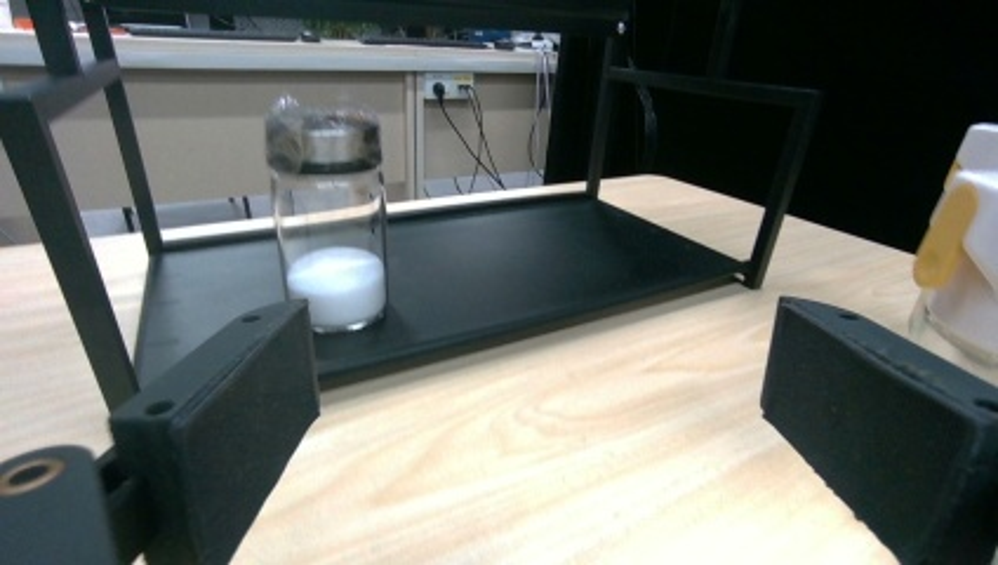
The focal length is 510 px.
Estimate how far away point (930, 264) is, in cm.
16.4
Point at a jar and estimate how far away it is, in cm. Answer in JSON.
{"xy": [323, 142], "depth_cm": 23.4}
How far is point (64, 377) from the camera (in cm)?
24.8
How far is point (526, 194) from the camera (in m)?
0.584
